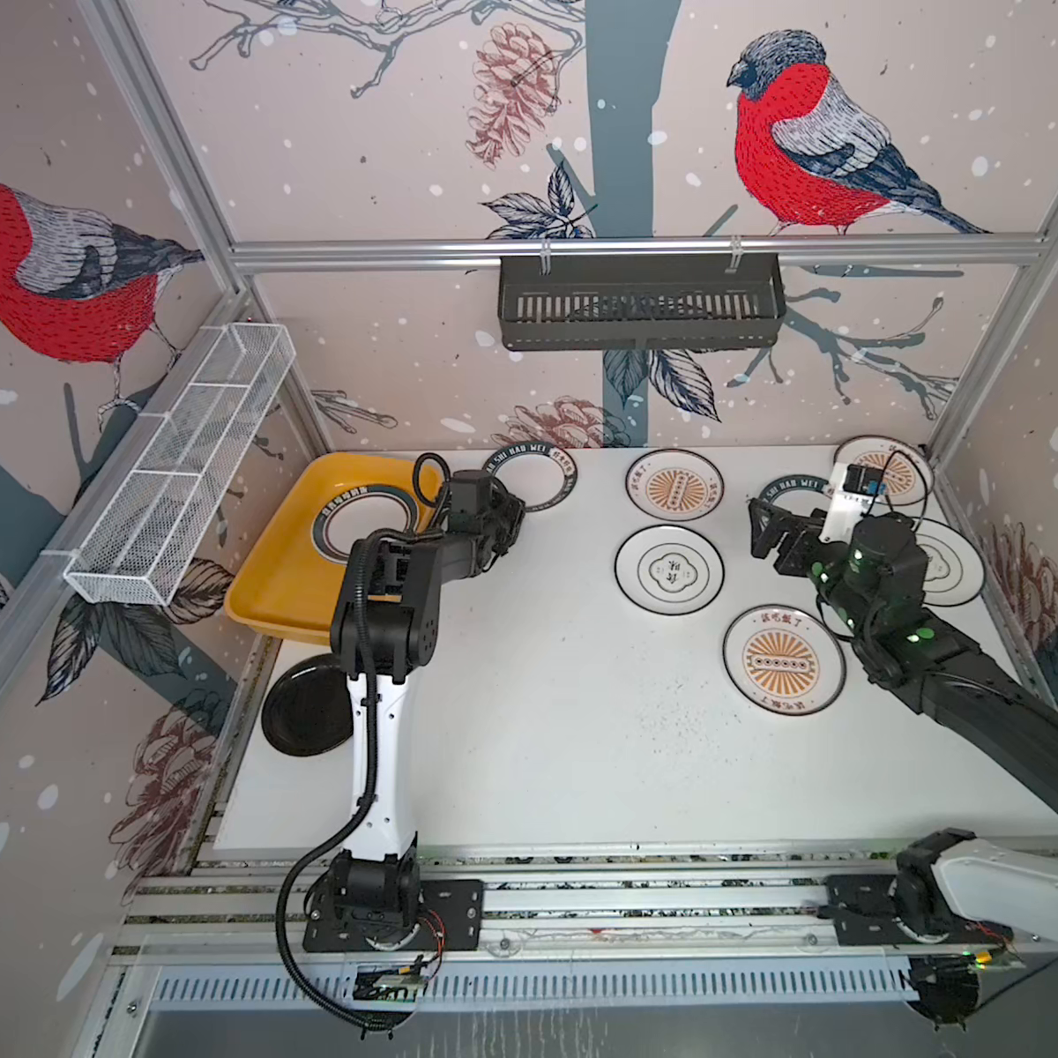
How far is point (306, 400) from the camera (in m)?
1.151
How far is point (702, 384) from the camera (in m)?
1.170
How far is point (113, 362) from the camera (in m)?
0.758
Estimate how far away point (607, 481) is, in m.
1.185
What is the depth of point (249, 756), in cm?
87.2
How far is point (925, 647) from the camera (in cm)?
59.0
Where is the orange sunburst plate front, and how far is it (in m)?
(784, 659), 0.951 m
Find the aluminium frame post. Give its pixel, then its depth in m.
(265, 309), 1.012 m
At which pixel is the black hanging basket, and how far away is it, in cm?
(596, 308), 107.4 cm
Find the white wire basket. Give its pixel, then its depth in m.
(152, 517), 0.735 m
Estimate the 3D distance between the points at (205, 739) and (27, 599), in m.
0.388
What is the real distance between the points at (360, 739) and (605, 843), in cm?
35.7
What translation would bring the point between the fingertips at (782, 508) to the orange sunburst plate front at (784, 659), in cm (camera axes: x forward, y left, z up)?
14.4, -4.4, -22.3
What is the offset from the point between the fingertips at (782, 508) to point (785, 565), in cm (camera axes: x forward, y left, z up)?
-8.7, 2.2, -6.5
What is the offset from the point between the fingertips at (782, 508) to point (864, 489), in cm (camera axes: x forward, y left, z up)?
-12.6, -5.1, 1.9
